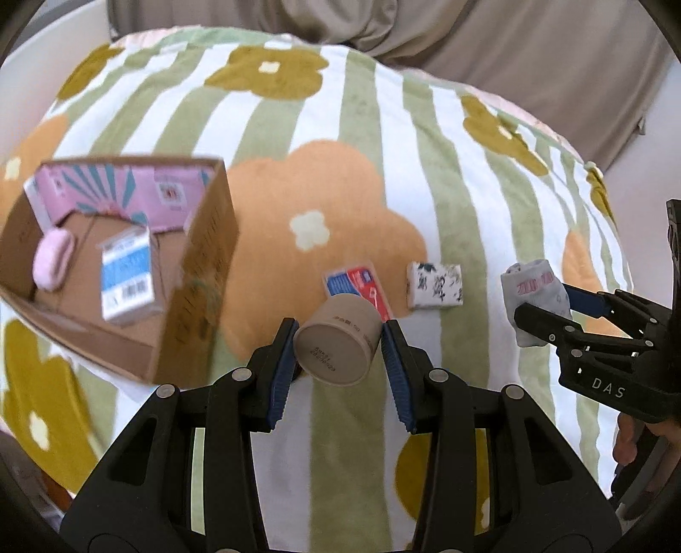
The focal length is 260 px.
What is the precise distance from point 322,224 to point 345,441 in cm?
23.8

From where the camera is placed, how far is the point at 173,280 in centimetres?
13.9

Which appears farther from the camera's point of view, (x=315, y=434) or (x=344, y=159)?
(x=344, y=159)

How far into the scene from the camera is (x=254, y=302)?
254 mm

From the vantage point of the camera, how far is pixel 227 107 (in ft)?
1.213

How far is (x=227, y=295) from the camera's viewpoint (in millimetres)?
250

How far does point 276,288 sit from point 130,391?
0.657 feet

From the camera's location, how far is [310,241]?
0.296 m

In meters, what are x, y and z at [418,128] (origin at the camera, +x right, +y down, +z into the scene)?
(0.156, -0.271, 0.454)

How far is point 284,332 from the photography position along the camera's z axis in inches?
4.10

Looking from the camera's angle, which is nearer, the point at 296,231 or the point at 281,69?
the point at 296,231

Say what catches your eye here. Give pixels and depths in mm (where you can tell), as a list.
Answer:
- beige cardboard tube (336, 340): 102 mm
- white tissue pack (434, 284): 283 mm
- blue-and-white packet (128, 279): 196 mm
- grey curtain (532, 64)
- open cardboard box (200, 272): 181 mm
- pink pouch (53, 262)

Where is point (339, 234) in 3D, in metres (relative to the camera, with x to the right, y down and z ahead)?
(0.000, -0.036, 0.307)

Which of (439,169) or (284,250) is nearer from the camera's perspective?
(284,250)

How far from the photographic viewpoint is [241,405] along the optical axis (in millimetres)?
67

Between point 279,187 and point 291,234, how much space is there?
0.240 ft

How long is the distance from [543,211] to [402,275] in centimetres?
35.8

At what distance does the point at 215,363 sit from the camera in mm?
220
